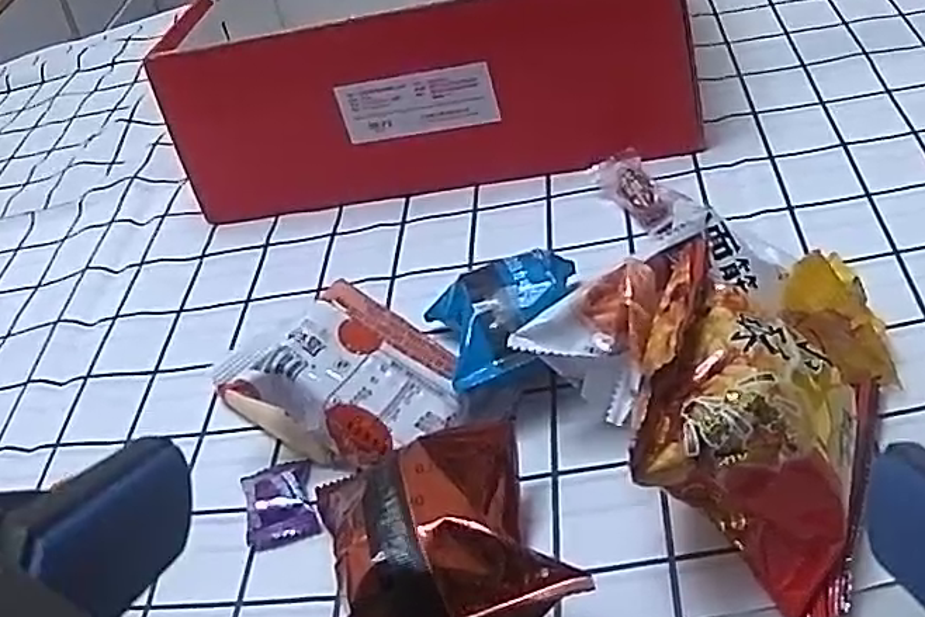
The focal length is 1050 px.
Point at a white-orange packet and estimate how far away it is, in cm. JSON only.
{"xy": [343, 385], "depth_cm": 37.7}
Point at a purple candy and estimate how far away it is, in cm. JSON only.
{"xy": [279, 501], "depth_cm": 36.9}
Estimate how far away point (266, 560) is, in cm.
35.8
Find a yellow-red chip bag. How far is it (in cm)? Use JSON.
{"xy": [762, 413], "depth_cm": 28.3}
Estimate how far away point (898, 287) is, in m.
0.42
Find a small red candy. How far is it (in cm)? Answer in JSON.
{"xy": [638, 183], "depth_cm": 49.6}
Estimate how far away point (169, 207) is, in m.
0.60
